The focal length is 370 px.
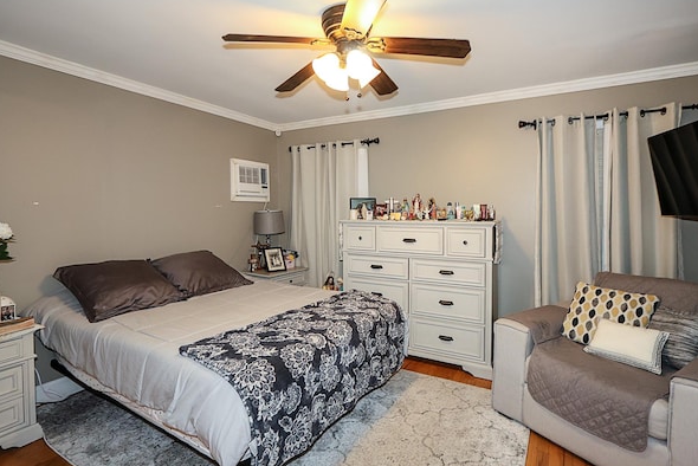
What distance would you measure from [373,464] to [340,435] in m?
0.32

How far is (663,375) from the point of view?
1.96 meters

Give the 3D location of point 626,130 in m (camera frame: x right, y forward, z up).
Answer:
(2.26, 2.95, 0.83)

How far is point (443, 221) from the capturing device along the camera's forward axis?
326 centimetres

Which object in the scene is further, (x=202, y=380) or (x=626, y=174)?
(x=626, y=174)

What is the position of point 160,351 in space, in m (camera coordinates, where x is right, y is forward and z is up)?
(-0.96, 1.87, -0.61)

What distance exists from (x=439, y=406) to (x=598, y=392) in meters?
1.06

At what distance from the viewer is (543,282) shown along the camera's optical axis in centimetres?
323

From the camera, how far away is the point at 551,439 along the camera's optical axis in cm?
215

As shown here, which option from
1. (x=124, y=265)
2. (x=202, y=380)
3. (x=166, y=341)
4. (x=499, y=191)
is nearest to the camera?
(x=202, y=380)

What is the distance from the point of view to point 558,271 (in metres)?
3.18

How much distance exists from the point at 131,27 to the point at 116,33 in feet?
0.52

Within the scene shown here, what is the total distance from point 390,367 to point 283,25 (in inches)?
93.1

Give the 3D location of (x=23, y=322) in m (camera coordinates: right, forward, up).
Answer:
(-1.91, 2.16, -0.52)

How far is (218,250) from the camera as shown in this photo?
3.97 meters

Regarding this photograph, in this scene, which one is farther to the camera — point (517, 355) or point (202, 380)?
point (517, 355)

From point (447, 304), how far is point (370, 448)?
1.47 meters

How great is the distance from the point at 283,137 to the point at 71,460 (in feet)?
12.2

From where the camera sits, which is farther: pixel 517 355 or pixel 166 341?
pixel 517 355

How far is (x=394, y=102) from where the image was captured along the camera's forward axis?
146 inches

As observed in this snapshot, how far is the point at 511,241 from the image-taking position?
3.46 metres

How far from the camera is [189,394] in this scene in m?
1.66

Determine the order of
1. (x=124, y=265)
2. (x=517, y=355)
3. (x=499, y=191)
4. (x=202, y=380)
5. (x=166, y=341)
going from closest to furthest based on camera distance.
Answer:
(x=202, y=380)
(x=166, y=341)
(x=517, y=355)
(x=124, y=265)
(x=499, y=191)
